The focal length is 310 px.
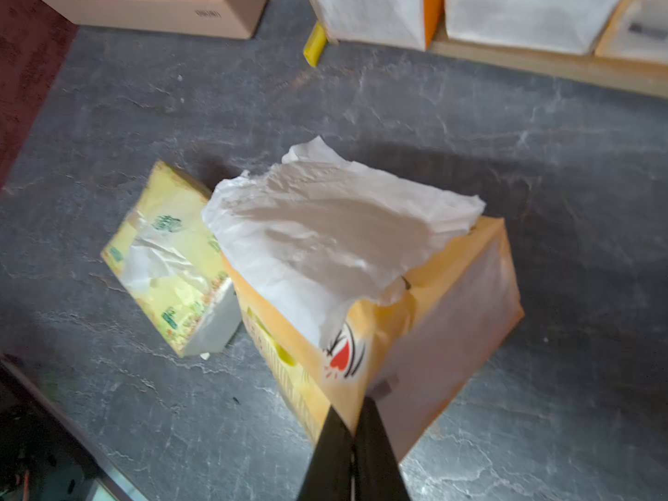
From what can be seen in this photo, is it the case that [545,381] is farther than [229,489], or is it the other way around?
[229,489]

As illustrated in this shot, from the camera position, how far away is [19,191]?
0.418m

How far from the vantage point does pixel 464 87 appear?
231 millimetres

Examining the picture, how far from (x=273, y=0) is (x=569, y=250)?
35.0cm

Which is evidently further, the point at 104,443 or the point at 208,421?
the point at 104,443

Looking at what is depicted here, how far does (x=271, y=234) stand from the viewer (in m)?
0.134

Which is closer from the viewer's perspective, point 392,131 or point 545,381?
point 545,381

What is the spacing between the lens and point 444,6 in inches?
7.94

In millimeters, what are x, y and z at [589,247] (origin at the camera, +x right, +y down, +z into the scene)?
(158, -2, 185)

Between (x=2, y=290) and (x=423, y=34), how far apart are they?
52.2cm

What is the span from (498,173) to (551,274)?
0.071 meters

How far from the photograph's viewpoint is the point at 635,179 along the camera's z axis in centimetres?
18.2

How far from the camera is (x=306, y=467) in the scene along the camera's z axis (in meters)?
0.223

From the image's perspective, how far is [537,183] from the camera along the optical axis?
20.1 cm

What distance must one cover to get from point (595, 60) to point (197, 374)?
1.173 ft

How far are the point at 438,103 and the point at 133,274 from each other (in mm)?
252

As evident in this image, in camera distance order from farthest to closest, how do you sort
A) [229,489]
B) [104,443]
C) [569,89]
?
[104,443] → [229,489] → [569,89]

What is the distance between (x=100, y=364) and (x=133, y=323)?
50 millimetres

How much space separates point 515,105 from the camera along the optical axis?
0.215m

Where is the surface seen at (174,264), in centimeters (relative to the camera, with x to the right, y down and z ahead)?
(-11.0, 0.9, 22.3)

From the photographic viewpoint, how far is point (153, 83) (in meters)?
0.366

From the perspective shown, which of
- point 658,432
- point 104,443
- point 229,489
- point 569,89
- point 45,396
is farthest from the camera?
point 45,396

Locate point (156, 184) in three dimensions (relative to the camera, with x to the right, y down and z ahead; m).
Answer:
(-0.140, -0.049, 0.253)
